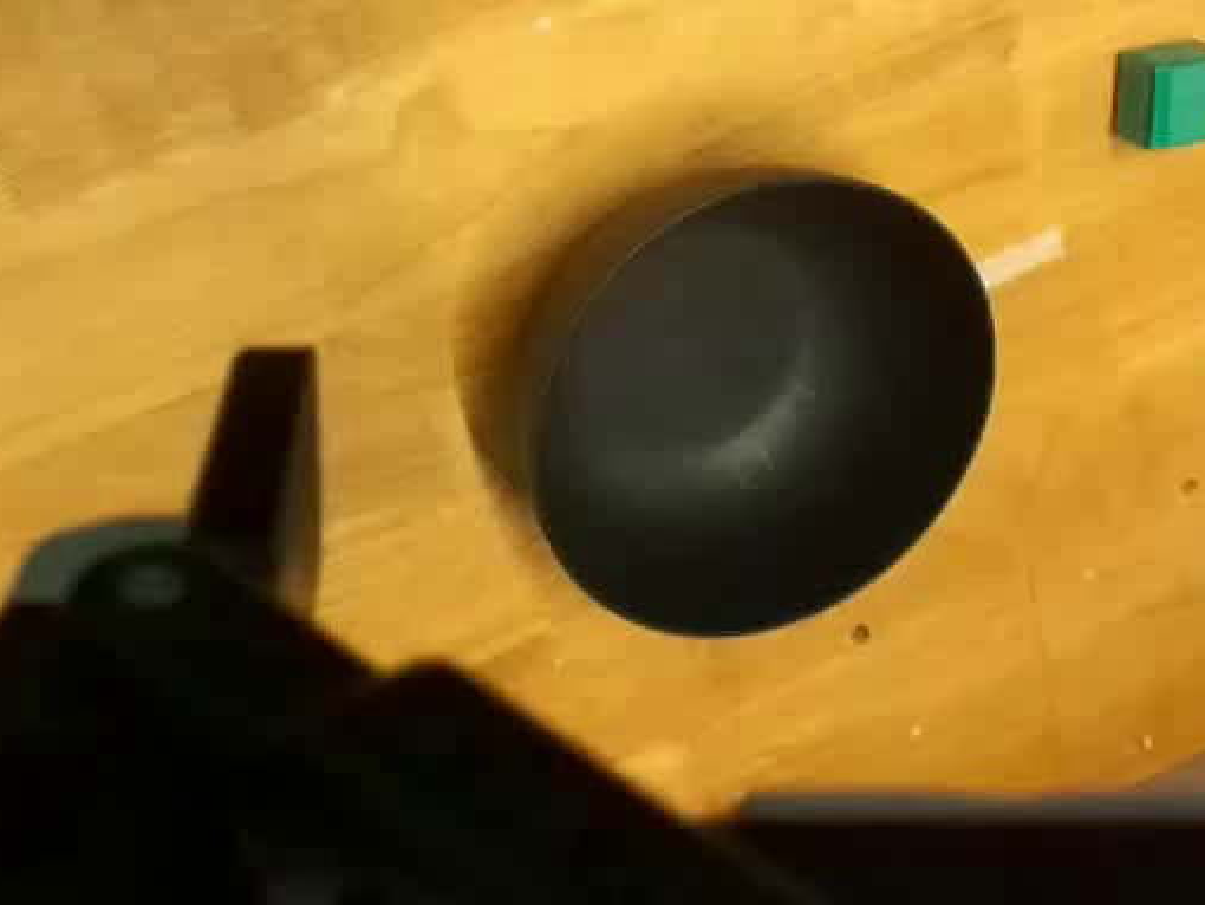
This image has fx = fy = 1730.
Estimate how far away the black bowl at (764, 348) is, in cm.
63.7
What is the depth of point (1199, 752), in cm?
82.2
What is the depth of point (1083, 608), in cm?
76.8
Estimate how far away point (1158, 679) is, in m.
0.798
